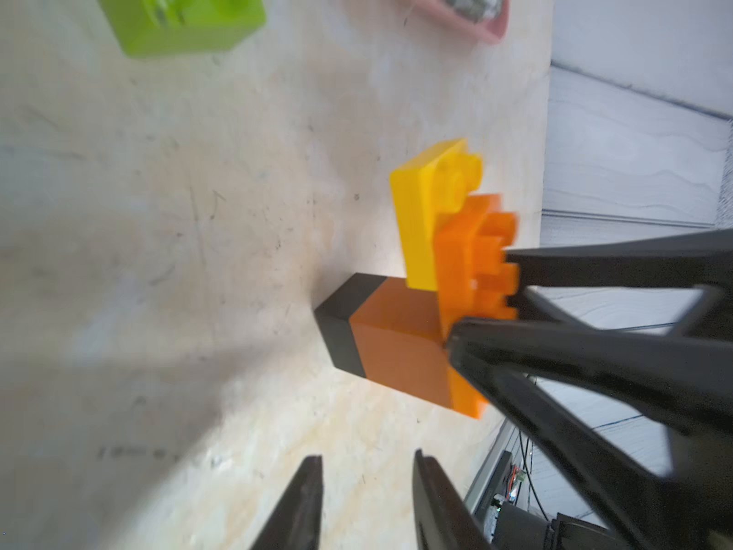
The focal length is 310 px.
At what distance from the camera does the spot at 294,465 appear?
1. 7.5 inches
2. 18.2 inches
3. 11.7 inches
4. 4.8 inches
4

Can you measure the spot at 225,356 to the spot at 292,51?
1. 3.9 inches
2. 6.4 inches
1

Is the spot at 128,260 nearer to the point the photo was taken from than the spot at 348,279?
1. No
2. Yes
2

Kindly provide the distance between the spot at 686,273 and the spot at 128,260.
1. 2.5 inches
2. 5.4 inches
2

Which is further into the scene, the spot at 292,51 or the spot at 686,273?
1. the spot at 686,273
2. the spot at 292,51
2

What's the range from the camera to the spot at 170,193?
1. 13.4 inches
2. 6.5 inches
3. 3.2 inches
3

